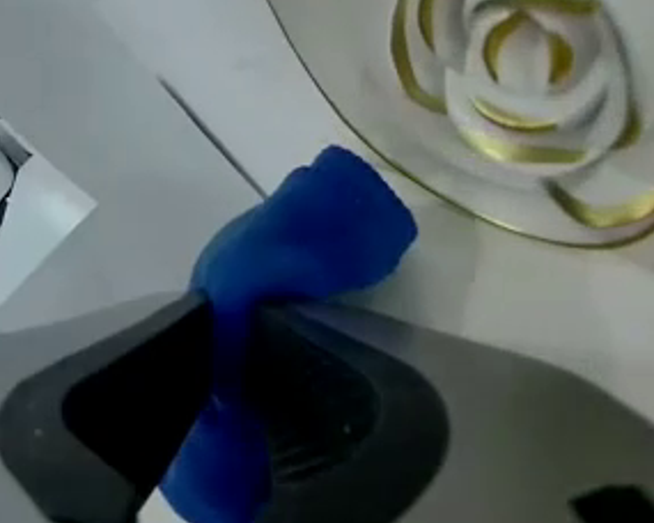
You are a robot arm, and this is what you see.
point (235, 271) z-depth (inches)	4.0
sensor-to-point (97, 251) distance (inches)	23.3
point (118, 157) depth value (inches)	20.6
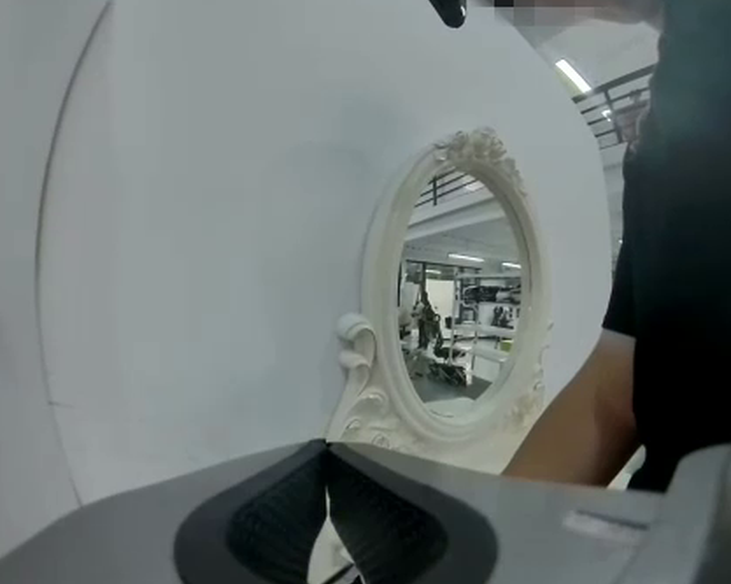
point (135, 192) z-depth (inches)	12.5
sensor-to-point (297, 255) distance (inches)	17.0
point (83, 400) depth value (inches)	10.8
